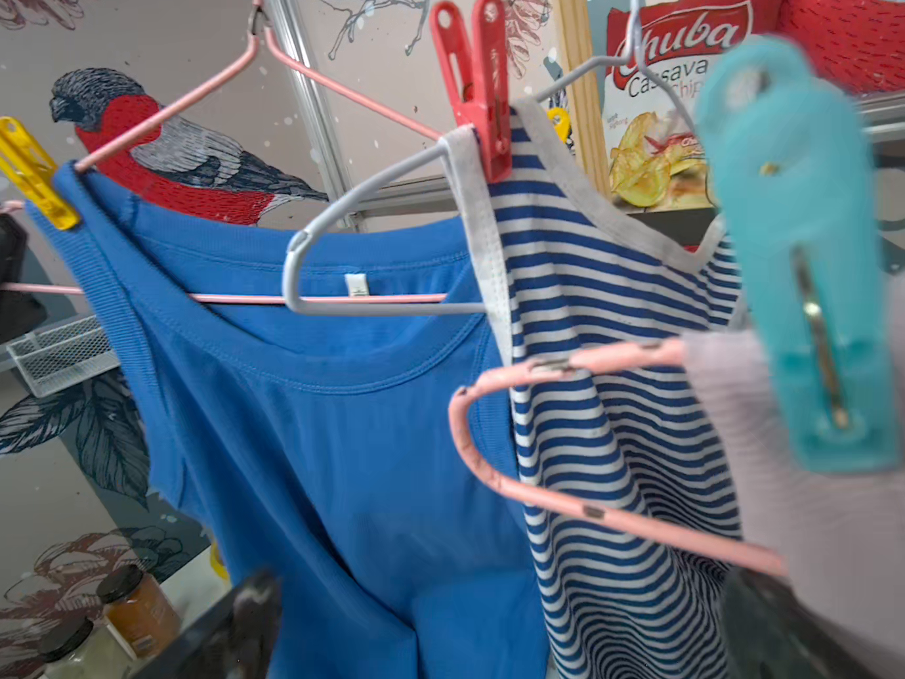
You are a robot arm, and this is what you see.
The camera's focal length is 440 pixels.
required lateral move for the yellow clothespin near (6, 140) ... Left
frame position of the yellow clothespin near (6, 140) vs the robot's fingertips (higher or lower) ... Higher
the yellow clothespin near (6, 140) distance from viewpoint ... 219 mm
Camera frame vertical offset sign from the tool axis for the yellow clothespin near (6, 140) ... Up
